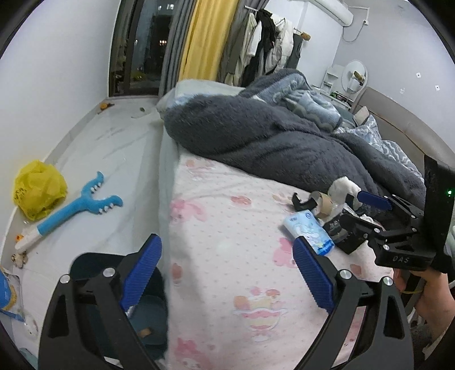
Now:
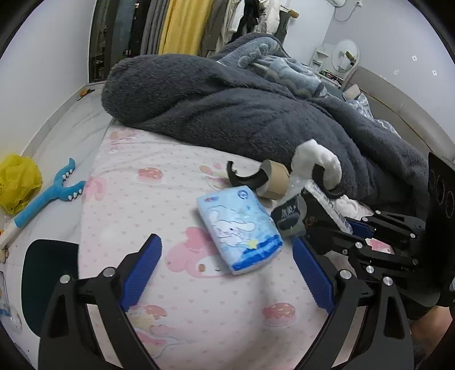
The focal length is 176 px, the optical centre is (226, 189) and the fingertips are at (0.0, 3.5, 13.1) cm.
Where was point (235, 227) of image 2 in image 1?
[309, 236]
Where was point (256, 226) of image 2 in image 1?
[319, 235]
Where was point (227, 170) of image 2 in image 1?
[292, 199]
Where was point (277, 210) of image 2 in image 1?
[327, 224]
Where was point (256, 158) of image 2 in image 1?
[304, 188]
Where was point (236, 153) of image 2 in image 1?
[291, 185]
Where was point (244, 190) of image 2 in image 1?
[308, 213]
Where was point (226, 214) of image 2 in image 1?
[303, 228]
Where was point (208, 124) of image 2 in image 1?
[274, 163]
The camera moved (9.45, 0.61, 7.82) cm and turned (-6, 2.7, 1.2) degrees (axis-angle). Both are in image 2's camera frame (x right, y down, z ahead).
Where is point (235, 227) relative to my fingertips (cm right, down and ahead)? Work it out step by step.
Same point in image 1: (309, 236)
Lens distortion: too large to triangulate
Depth by eye: about 13.9 cm
Right of the camera = (x - centre x) * depth / focal length = (235 - 226) * 13.9 / 176 = 0.7 cm
Down from the camera = (y - centre y) * depth / focal length = (227 - 189) * 13.9 / 176 = 3.0 cm
From the fingertips = (right, down, depth) - fingertips = (0.7, 3.0, 13.9) - (0.0, 3.5, 13.1) = (0.7, -0.5, 0.8) cm
Between the fingers? maybe
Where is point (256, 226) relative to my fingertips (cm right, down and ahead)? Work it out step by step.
Same point in image 1: (319, 235)
Lens distortion: too large to triangulate
Depth by eye: about 14.5 cm
Right of the camera: about 2.5 cm
Down from the camera: about 3.2 cm
From the fingertips = (right, down, depth) - fingertips = (2.5, 3.2, 14.5) - (0.0, 3.5, 13.1) = (2.5, -0.3, 1.4) cm
Between the fingers? maybe
